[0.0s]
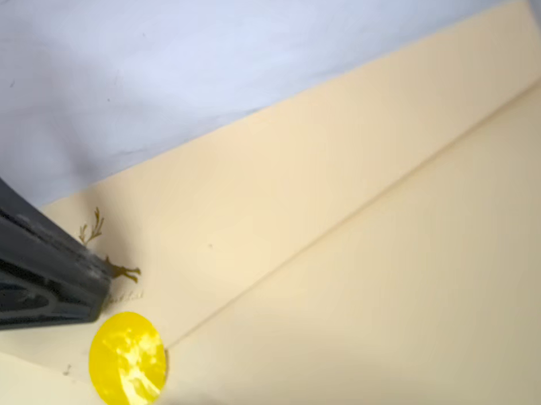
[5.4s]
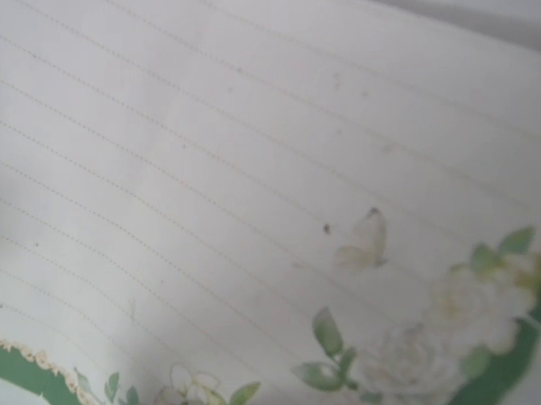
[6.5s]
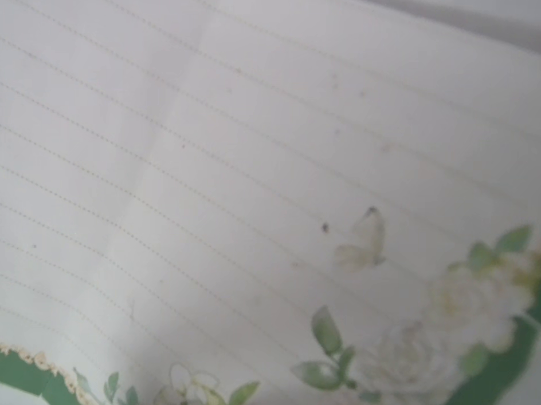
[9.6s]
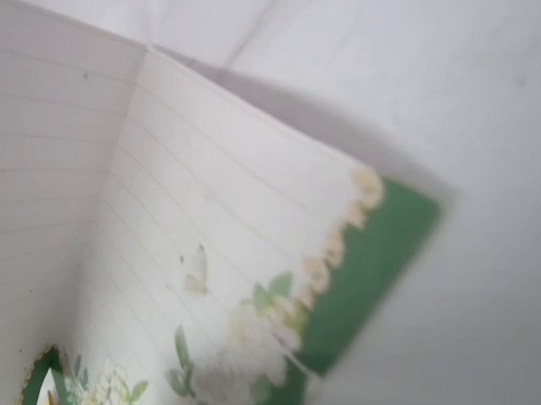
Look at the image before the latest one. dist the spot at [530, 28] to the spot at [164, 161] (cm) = 7.1
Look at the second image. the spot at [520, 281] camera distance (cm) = 8.7
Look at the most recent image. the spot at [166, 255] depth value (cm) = 9.7
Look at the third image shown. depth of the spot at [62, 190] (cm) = 9.3
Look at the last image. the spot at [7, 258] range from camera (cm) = 8.4
